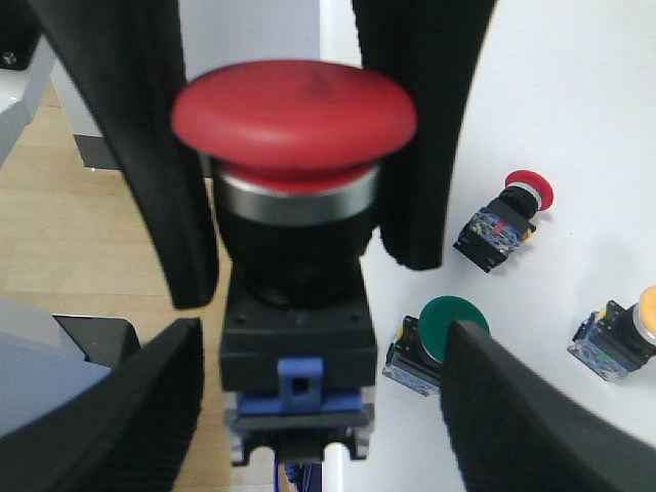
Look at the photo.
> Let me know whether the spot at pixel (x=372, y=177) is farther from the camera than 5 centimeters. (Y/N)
Y
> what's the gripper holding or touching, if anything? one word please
button
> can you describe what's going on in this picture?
a gripper with dark fingers is up close to a dark object with a rounded red top, above a white surface. three similar small objects with red, green and orange tops are lying on that surface. there's a wood-look floor on the left with some grey and white things around it.
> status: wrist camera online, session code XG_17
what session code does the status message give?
the session code is XG_17.
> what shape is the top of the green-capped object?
it's round.
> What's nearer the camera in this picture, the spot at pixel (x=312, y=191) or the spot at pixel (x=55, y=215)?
spot at pixel (x=312, y=191)
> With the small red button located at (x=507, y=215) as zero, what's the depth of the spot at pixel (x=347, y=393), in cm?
-26.7
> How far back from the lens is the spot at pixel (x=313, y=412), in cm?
9.9
